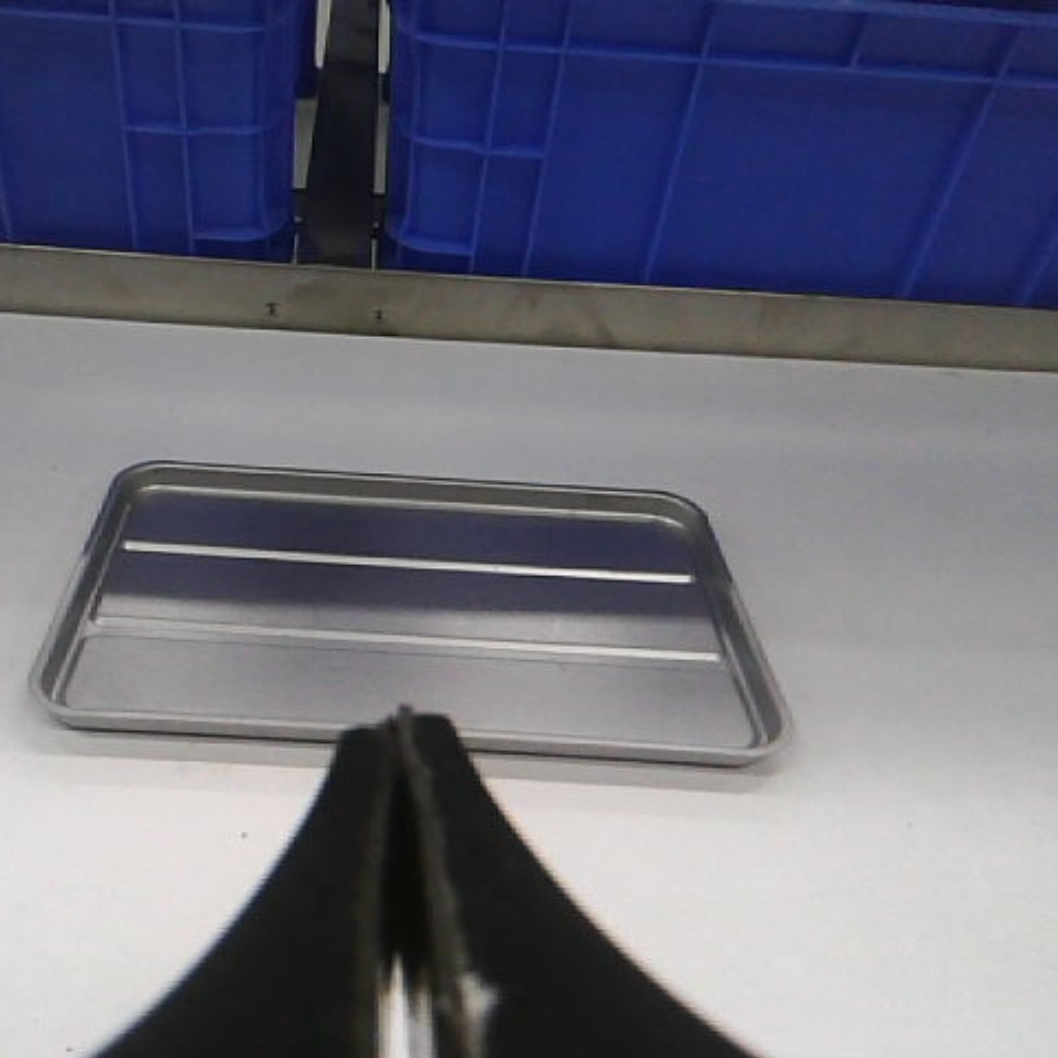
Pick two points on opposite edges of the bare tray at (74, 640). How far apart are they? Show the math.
Physical span ≈ 24.0 cm
Edge pixels: (67, 592), (754, 633)
Span in pixels = sqrt((754 - 67)^2 + (633 - 592)^2) = 688 px
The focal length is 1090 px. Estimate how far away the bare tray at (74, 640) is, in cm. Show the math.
Distance from the camera = focal length * physical span / span in pixels = 1090 * 24.0 / 688 = 38.0 cm
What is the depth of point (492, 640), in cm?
37.9
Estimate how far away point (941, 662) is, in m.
0.387
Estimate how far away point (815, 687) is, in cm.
37.2
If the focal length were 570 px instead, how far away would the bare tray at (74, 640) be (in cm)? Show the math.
Distance from the camera = focal length * physical span / span in pixels = 570 * 24.0 / 688 = 19.9 cm
